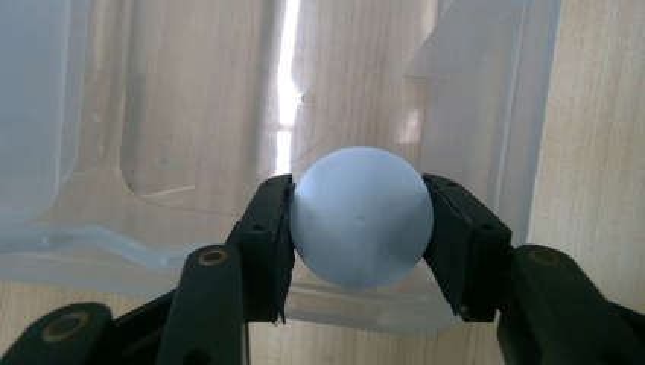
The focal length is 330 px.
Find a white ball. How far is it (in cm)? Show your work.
Position in the image: (361, 216)
Opposite edges: (289, 218), (432, 218)
Span in pixels = 432 - 289 = 143 px
Real span ≈ 3.9 cm
Distance from the camera = focal length * real span / span in pixels = 330 * 3.9 / 143 = 9.0 cm
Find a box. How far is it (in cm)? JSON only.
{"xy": [175, 101], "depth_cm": 19.1}
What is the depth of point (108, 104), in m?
0.193
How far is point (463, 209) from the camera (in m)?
0.079
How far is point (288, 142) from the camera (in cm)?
19.0
